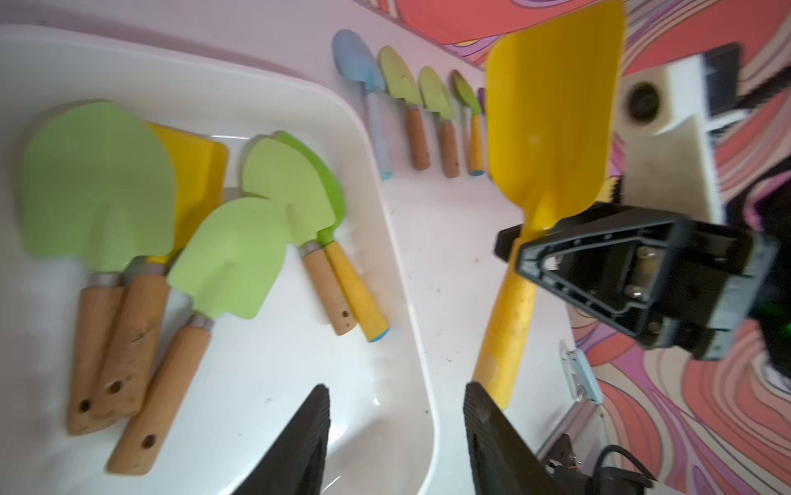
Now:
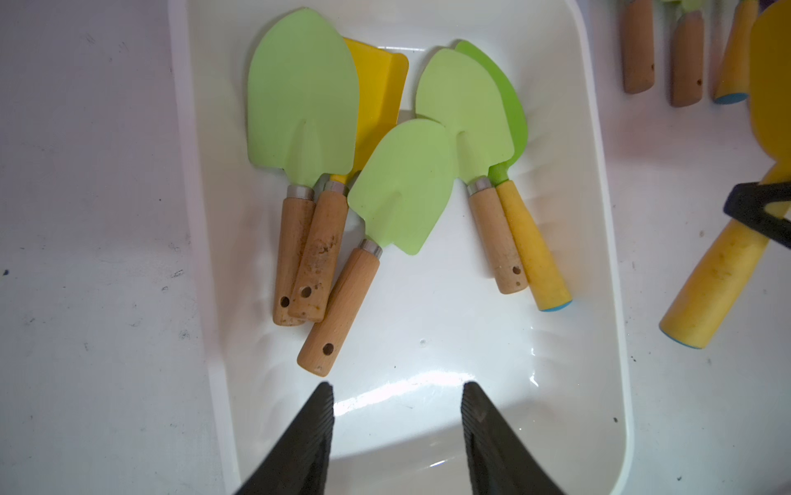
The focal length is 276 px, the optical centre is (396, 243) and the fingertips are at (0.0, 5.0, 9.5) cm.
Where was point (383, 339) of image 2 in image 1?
[223, 410]
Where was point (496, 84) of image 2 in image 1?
[313, 166]
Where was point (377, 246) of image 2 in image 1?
[207, 319]
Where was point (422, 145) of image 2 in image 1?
[253, 218]
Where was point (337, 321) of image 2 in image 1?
[160, 408]
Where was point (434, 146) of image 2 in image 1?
[265, 218]
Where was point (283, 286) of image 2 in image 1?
[81, 388]
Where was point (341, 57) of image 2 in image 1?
[151, 145]
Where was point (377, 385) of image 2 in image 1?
[220, 460]
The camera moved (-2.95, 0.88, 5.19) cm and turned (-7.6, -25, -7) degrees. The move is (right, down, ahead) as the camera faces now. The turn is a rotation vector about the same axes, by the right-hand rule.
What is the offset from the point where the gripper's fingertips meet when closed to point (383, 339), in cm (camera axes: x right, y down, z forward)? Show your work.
Same point in image 1: (223, 410)
Lens distortion: small
Corrected for the turn = (223, 410) rotated by (7.6, 25, 7) degrees = (354, 332)
Shift in x = 354 − 383 = -29 px
Pixels from centre = 354 − 396 = -42 px
Depth = (focal length × move right − pixels from centre × move ahead) / shift = (276 × (-2.95) − (-42) × 5.19) / (-29) = (-814.2 − (-217.98)) / (-29) = -596.22 / (-29) = 20.6 cm
Right of the camera ≈ -1.0 cm
Down from the camera ≈ 6.7 cm
From the fingertips = (right, down, depth) − fingertips = (-1.0, 6.7, 20.6) − (0.0, 5.0, 9.5) = (-1.0, 1.7, 11.1) cm
Would closing now pinch that exact spot? no
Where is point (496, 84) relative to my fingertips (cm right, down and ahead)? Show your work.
Same point in image 1: (313, 166)
Lens distortion: small
Corrected for the turn = (313, 166) rotated by (7.6, 25, 7) degrees = (448, 125)
Shift in x = 448 − 496 = -48 px
Pixels from centre = 448 − 396 = 52 px
Depth = (focal length × move right − pixels from centre × move ahead) / shift = (276 × (-2.95) − 52 × 5.19) / (-48) = (-814.2 − 269.88) / (-48) = -1084.08 / (-48) = 22.6 cm
Right of the camera ≈ 8.2 cm
Down from the camera ≈ -12.2 cm
From the fingertips = (right, down, depth) − fingertips = (8.2, -12.2, 22.6) − (0.0, 5.0, 9.5) = (8.2, -17.2, 13.1) cm
Would closing now pinch that exact spot? no
